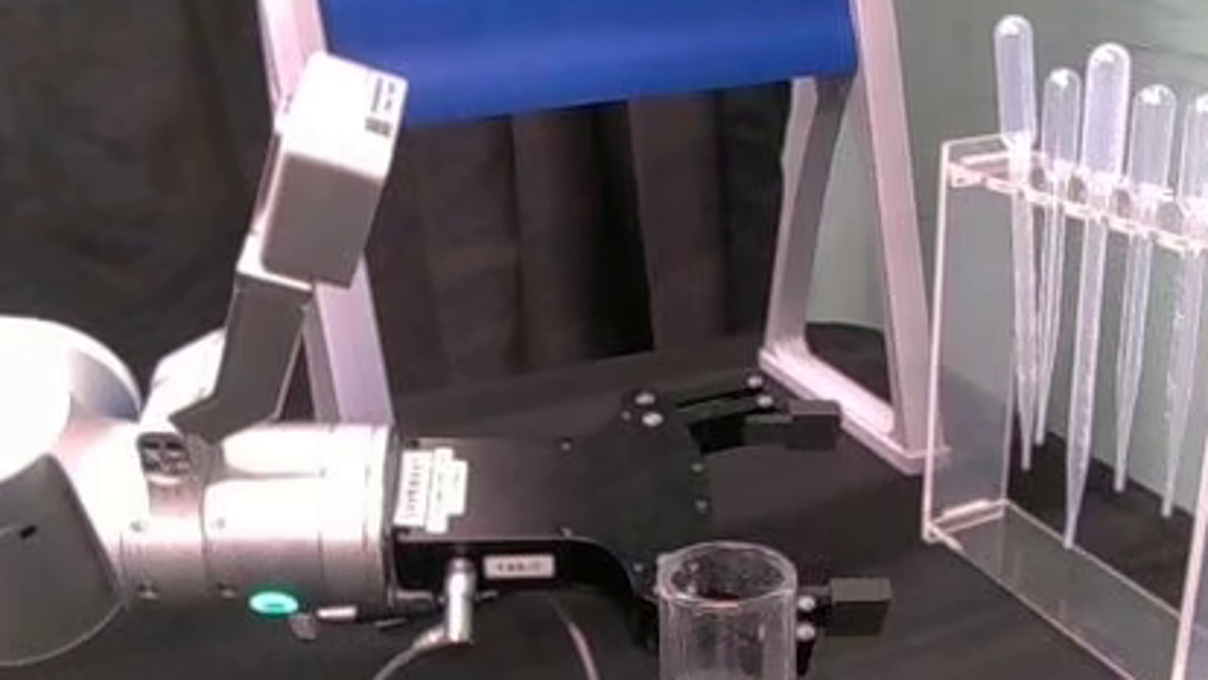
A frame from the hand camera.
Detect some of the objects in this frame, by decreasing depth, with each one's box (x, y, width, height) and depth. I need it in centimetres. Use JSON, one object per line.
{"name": "clear plastic pipette", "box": [995, 15, 47, 452], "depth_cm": 45.2}
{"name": "clear plastic pipette", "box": [1033, 70, 50, 371], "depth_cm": 44.0}
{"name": "clear plastic pipette", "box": [1065, 44, 67, 505], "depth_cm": 41.8}
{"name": "clear plastic pipette", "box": [1115, 85, 61, 405], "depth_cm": 40.3}

